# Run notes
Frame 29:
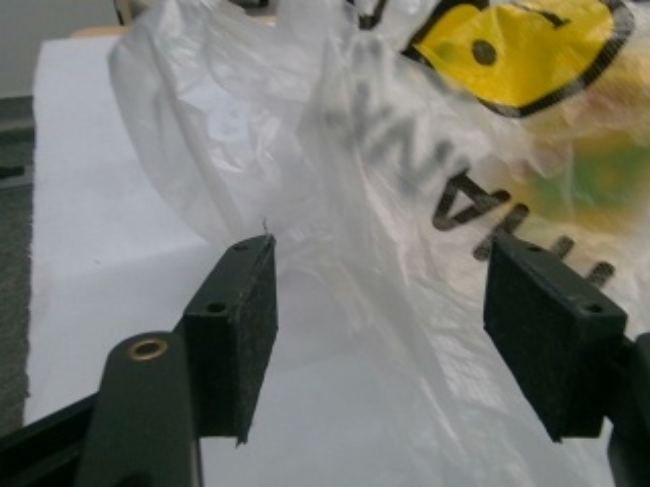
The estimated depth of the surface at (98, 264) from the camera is 221 mm.
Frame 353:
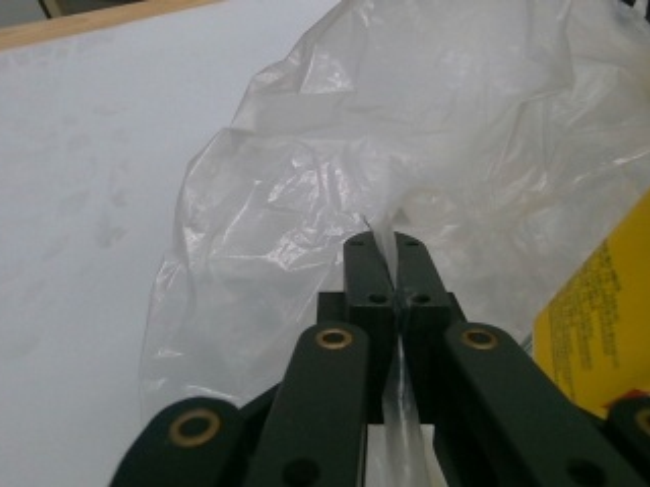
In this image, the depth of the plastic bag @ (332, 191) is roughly 183 mm.
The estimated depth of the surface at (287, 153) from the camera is 190 mm.
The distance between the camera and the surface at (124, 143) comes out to 232 mm.
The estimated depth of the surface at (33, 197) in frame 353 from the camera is 209 mm.
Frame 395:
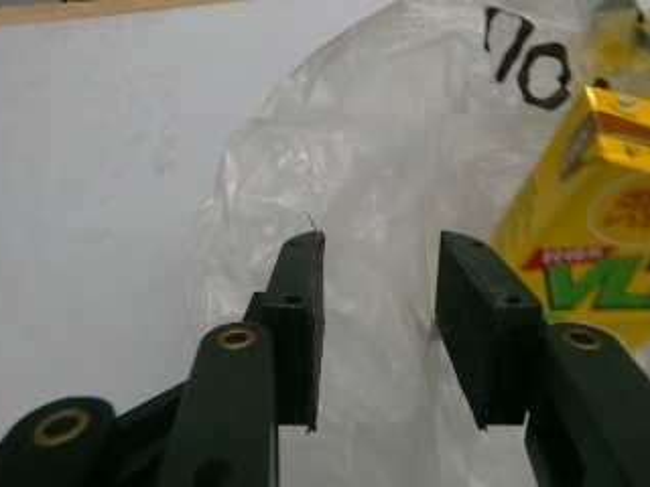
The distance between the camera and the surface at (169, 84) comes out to 295 mm.
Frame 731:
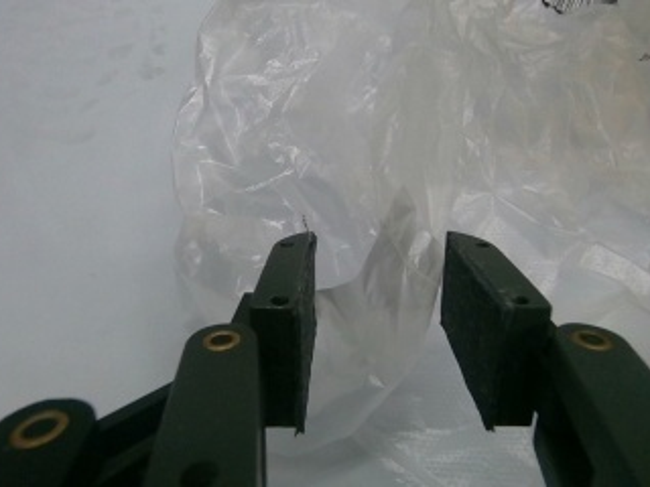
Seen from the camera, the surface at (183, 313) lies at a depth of 153 mm.
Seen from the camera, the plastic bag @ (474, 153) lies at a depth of 181 mm.
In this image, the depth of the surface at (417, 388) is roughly 135 mm.
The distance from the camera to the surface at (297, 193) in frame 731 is 135 mm.
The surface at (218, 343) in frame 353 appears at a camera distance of 163 mm.
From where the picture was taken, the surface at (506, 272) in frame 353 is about 170 mm away.
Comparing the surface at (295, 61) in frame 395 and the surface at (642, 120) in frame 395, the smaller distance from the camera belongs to the surface at (642, 120) in frame 395.
